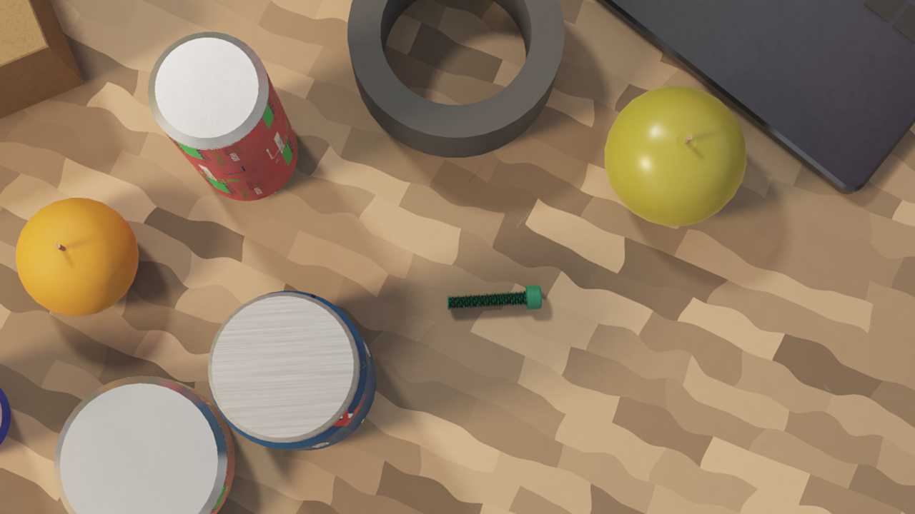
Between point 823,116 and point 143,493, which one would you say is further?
point 823,116

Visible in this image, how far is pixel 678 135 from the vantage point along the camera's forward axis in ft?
2.252

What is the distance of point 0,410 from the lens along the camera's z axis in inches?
28.04

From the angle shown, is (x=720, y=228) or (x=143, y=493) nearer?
(x=143, y=493)

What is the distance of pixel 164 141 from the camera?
75.0cm

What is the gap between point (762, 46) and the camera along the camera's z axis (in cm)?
74.8

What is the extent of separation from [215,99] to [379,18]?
126 mm

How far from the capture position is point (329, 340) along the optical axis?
62.1 cm

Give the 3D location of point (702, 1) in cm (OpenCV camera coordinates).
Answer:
(13.0, -13.6, 75.2)

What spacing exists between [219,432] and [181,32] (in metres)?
0.218

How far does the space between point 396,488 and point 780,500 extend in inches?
7.76

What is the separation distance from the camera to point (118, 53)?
75.7 cm

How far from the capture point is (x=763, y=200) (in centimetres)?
74.9

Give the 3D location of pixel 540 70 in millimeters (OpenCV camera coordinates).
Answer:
(42, -93, 708)

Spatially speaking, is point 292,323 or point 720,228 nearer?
point 292,323

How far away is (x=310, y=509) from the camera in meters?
0.724

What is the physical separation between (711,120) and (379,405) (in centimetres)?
22.2
